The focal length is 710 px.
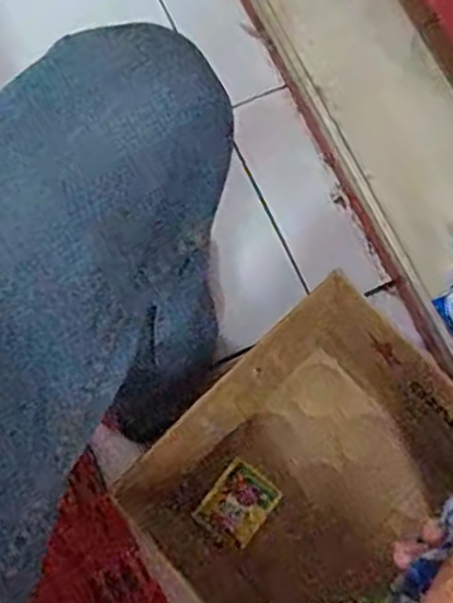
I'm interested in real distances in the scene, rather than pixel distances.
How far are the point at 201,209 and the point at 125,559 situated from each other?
434 millimetres

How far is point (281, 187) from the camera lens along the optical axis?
38.30 inches

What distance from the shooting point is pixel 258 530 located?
0.784m

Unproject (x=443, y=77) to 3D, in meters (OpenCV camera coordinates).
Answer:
(0.276, -0.284, 0.859)

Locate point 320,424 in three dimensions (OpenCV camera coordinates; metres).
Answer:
(0.112, 0.141, 0.820)

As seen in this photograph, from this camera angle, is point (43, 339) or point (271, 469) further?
point (271, 469)

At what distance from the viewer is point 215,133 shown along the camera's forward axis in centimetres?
40.3

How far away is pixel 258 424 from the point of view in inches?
31.67

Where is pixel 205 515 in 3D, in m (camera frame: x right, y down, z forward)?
(-0.019, 0.231, 0.790)

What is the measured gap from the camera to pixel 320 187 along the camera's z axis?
96.2 cm

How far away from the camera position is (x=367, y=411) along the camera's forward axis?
0.811 meters

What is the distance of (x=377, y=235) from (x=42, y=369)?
52.4cm

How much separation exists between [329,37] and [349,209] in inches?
8.88

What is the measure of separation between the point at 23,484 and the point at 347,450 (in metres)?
0.453

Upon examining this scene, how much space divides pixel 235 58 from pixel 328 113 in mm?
171

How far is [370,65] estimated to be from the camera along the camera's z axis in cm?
86.9

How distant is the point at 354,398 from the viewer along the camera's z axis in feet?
2.710

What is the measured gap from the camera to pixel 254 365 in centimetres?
57.9

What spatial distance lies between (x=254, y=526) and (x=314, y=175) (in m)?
0.461
